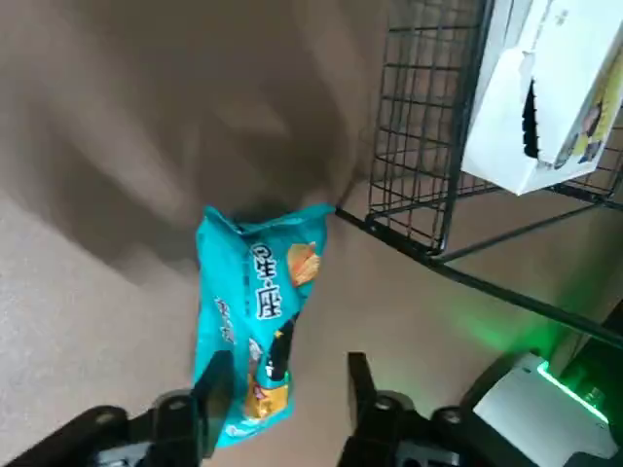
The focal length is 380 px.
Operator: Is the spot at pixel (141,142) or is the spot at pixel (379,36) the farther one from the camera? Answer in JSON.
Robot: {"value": "spot at pixel (379,36)"}
